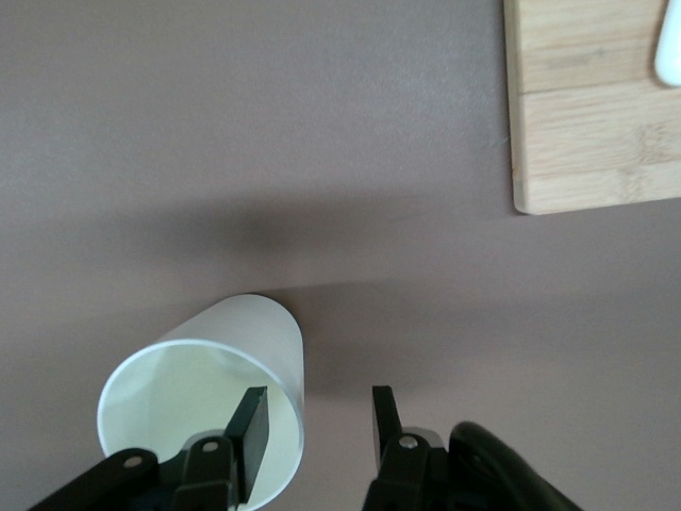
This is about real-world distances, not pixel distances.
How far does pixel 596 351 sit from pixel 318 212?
0.565 ft

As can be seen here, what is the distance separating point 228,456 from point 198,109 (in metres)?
0.160

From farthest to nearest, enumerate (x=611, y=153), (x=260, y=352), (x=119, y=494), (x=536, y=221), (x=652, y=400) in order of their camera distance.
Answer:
(x=652, y=400), (x=536, y=221), (x=611, y=153), (x=260, y=352), (x=119, y=494)

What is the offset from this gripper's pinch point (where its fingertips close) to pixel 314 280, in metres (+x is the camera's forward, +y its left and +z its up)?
(0.057, 0.004, 0.047)

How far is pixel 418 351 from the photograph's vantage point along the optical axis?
0.230m

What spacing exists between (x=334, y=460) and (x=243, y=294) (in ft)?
0.381

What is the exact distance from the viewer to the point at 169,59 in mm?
196

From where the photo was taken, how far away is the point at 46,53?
0.645 feet

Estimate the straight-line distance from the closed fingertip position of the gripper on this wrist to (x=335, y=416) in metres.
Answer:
0.084

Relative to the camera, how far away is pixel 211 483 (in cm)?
9.3

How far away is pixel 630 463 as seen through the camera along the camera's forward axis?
244 mm

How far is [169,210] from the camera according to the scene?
0.213 meters

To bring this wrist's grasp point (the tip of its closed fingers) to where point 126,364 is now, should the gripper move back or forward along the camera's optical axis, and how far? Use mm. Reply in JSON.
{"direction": "back", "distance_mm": 19}

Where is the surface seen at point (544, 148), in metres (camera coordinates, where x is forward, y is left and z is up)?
(0.187, -0.092, 0.050)

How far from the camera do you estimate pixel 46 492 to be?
0.256 metres

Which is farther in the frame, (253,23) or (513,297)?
(513,297)

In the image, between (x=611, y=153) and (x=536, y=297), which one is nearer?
(x=611, y=153)

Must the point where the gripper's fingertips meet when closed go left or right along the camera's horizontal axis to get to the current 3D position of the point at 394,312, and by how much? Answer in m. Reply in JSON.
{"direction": "right", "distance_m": 0.039}

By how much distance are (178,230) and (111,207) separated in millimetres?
37

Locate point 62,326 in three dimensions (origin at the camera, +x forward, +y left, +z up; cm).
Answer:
(23.0, 15.8, -3.9)

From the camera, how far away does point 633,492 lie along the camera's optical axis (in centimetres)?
24.8

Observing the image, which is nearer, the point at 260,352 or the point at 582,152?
the point at 260,352

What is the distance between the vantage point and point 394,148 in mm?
204

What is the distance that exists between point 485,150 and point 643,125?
6.8 centimetres

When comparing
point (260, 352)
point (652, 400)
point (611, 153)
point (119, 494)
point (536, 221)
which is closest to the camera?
point (119, 494)

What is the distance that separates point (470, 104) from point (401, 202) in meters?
0.057

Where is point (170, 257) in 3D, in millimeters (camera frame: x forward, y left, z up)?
(219, 92, 0)
